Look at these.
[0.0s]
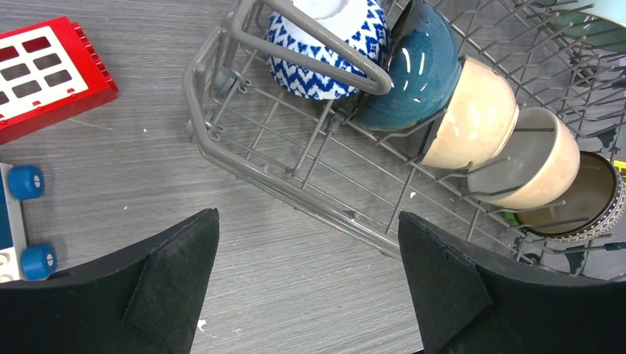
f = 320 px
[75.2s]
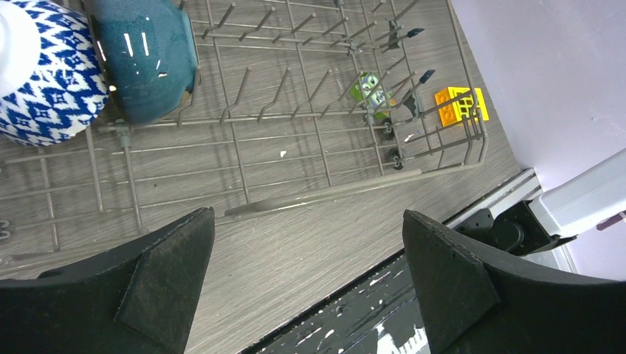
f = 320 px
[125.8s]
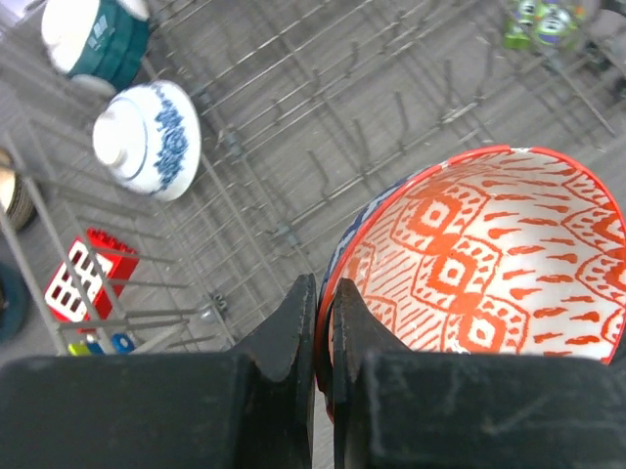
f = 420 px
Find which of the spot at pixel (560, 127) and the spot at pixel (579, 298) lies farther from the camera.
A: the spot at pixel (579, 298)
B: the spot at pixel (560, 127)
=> B
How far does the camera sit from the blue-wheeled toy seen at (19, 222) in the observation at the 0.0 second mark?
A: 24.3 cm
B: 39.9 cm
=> A
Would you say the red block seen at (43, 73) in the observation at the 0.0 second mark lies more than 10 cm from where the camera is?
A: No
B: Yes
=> B
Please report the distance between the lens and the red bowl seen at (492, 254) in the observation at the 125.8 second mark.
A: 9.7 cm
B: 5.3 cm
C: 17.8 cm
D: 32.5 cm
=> C
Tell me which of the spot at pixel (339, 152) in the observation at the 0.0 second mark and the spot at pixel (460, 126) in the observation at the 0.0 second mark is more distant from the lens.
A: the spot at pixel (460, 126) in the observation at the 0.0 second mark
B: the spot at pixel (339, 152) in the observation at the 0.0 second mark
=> B
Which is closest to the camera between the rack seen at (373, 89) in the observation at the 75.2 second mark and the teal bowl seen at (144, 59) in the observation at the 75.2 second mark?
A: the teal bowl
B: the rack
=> A
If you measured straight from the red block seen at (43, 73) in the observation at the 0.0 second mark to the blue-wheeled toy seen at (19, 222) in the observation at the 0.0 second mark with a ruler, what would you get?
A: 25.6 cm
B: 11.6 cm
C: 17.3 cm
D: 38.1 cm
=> B
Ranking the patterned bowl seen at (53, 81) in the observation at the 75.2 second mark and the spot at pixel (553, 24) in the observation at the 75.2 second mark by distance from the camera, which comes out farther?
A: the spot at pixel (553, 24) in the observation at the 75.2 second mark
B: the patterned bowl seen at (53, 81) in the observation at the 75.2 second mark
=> A
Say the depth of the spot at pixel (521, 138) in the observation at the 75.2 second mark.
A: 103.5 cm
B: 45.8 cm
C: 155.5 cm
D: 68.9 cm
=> D
